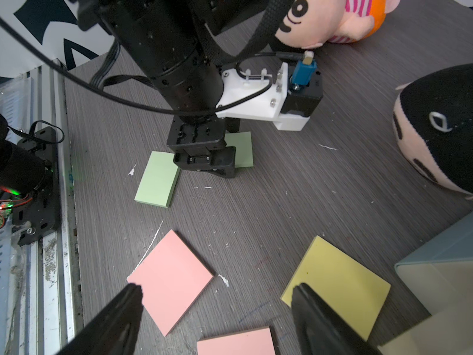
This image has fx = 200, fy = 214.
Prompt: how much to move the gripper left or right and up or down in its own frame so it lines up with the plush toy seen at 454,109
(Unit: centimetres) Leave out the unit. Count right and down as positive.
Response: (20.6, -6.1)

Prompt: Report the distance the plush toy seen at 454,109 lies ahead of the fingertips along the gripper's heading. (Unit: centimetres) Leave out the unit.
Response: 12.3

